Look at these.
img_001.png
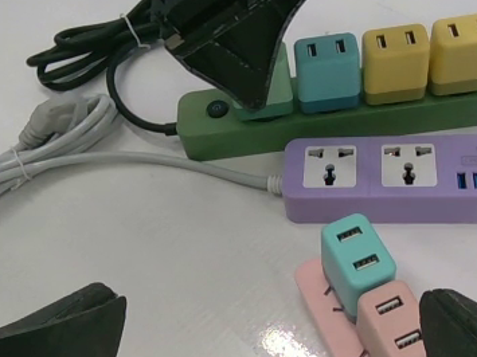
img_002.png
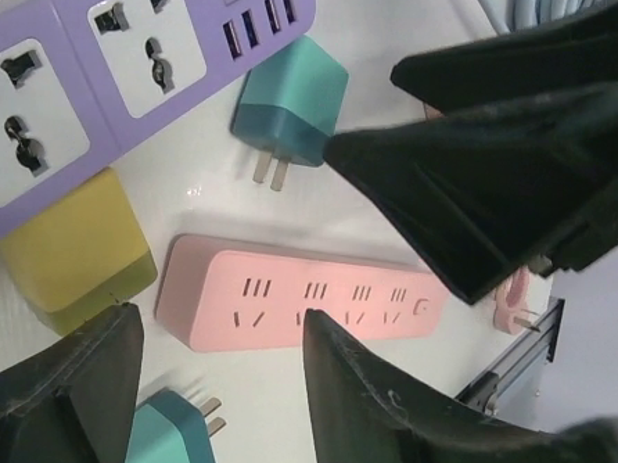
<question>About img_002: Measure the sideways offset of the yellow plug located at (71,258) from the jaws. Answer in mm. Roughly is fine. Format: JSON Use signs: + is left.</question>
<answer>{"left_mm": 47}</answer>
